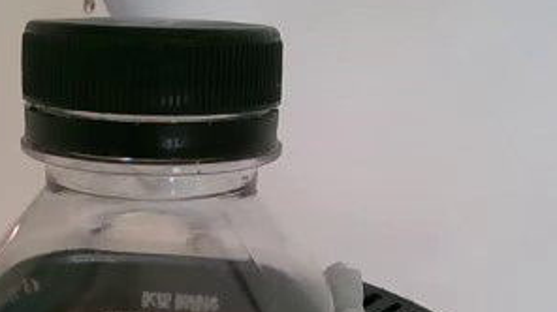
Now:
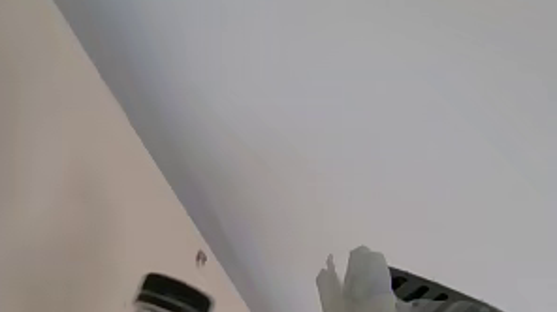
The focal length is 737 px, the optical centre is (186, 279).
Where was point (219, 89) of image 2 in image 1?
out of view
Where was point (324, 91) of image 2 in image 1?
out of view
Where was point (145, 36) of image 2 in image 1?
out of view
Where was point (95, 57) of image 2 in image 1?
out of view
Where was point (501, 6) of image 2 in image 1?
out of view
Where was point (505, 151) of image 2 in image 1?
out of view
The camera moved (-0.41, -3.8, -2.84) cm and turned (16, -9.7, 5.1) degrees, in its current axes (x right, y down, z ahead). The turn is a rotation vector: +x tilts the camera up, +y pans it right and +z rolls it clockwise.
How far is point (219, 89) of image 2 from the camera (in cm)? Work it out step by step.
Same point in image 1: out of view, so can't triangulate
Depth ≈ 56.7 cm
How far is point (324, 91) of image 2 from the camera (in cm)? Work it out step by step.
Same point in image 1: out of view, so can't triangulate
Depth ≈ 53.6 cm
